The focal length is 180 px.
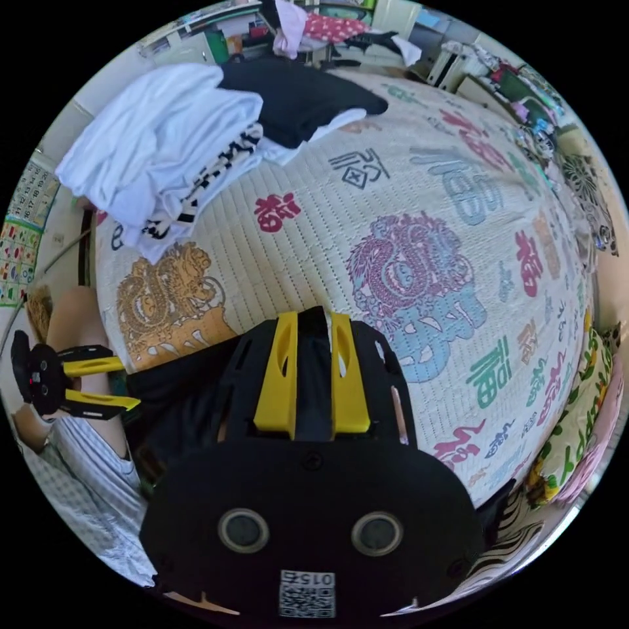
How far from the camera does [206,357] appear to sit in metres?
0.160

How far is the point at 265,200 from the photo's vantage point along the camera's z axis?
148 mm

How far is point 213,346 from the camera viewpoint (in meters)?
0.159
